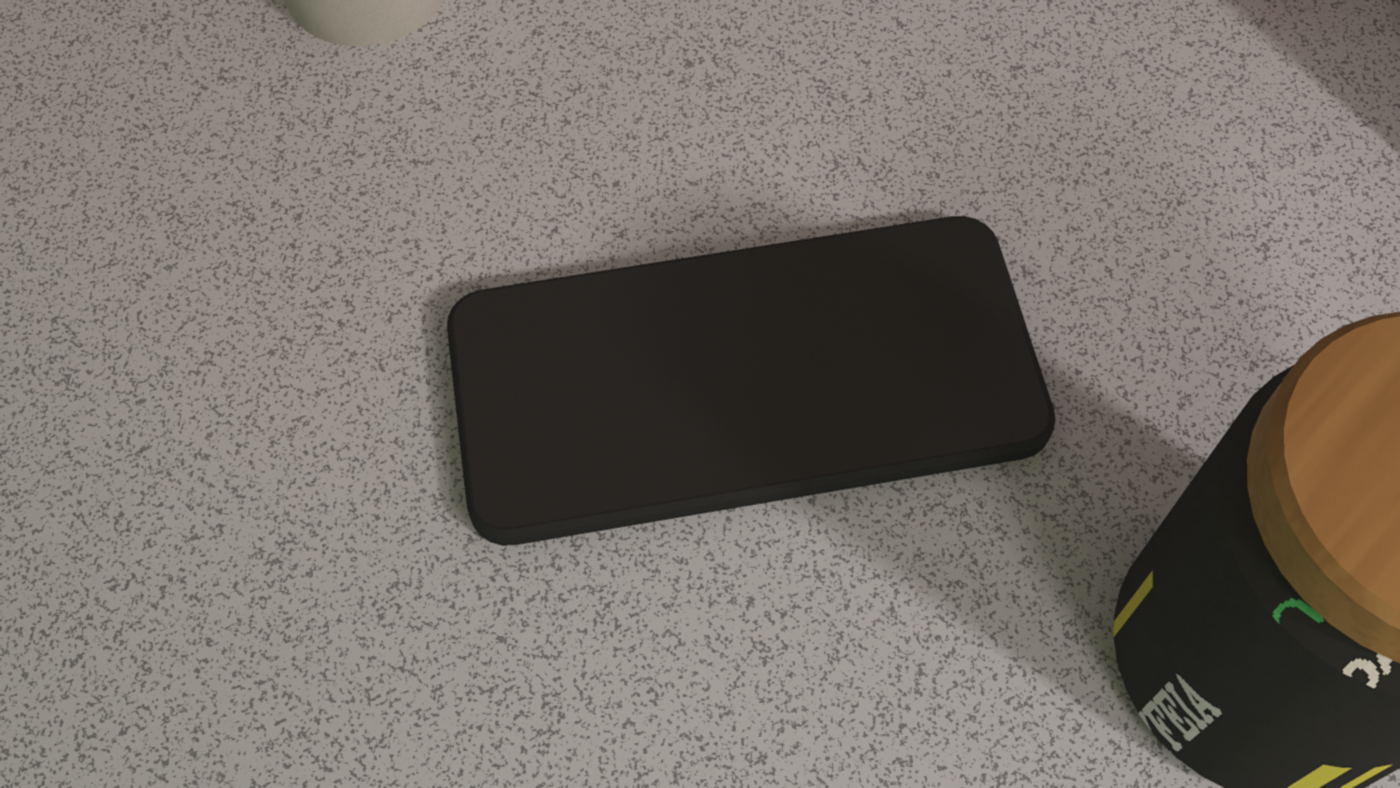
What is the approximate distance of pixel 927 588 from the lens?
0.34 m

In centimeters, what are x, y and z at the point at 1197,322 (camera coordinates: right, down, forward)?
(13.1, -1.9, 37.6)

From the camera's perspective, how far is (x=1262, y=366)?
1.214ft

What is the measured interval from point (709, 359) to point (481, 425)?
6.0 cm

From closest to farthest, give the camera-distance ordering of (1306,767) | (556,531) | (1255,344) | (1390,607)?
(1390,607), (1306,767), (556,531), (1255,344)

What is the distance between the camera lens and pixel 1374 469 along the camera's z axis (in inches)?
9.50

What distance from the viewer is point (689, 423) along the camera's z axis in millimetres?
355

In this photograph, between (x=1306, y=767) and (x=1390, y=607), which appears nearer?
(x=1390, y=607)

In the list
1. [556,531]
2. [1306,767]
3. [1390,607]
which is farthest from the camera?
[556,531]

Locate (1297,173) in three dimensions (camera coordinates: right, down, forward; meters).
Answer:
(0.167, -0.062, 0.398)

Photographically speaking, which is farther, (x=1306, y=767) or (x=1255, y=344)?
(x=1255, y=344)

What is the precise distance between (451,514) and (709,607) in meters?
0.07

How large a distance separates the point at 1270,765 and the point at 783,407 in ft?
0.45

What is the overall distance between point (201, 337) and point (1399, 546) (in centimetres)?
28.8

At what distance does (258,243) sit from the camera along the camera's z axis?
1.284 ft

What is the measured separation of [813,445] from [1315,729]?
131 mm

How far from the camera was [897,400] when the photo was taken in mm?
357

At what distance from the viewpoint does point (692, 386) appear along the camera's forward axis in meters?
0.36

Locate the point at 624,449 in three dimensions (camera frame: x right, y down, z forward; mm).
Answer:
(-19, 14, 352)

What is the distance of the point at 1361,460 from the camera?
242 mm

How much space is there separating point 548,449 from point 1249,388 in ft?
0.59

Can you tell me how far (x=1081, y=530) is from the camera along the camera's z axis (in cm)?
34.9
